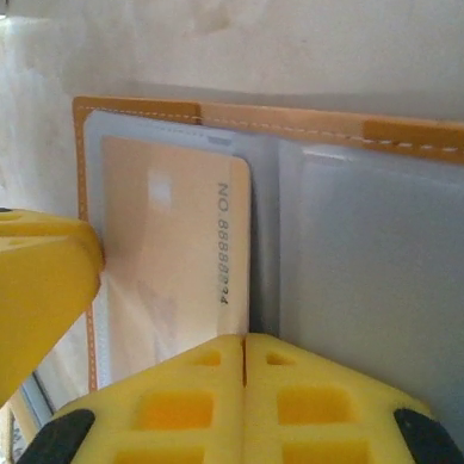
Projected onto the approach axis, the distance from the fingertips to the tan card comes to 2.7 cm.
To line the gripper up with the tan card, it should move 1.5 cm left and 1.8 cm up.
